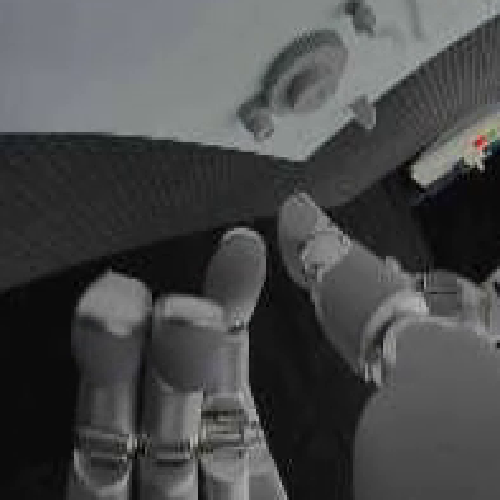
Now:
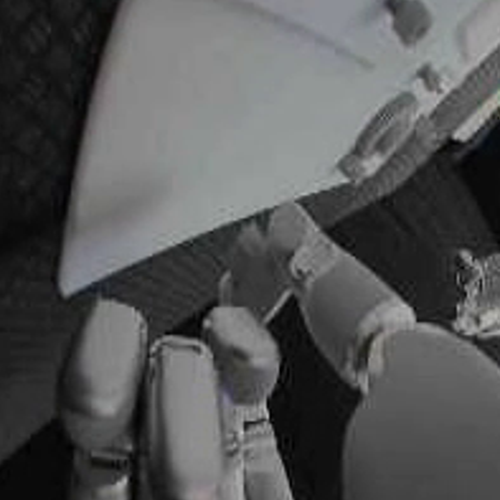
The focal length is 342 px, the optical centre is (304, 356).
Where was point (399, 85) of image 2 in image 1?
[323, 16]
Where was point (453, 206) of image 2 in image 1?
[403, 247]
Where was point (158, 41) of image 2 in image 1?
out of view
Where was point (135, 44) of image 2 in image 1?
out of view
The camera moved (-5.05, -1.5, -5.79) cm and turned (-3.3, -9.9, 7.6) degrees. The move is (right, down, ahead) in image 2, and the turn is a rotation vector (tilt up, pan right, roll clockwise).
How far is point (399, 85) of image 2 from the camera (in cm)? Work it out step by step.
Same point in image 1: (323, 16)
Lens distortion: too large to triangulate
Estimated depth ≈ 20.0 cm
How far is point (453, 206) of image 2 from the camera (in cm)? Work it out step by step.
Same point in image 1: (403, 247)
Lens distortion: too large to triangulate
Estimated depth ≈ 196.1 cm
